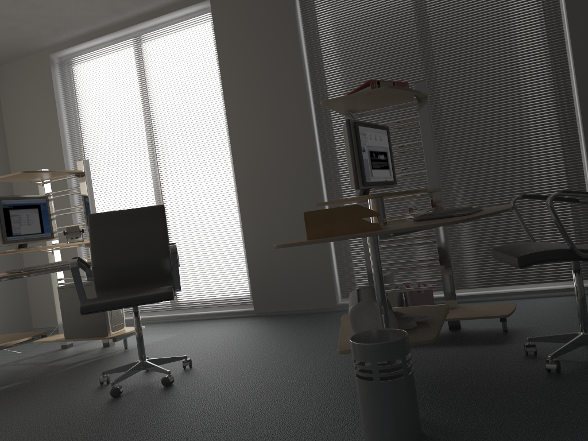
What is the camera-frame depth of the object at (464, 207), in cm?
302.5
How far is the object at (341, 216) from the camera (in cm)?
219.3
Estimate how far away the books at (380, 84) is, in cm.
306.6
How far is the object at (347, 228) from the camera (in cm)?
219.3
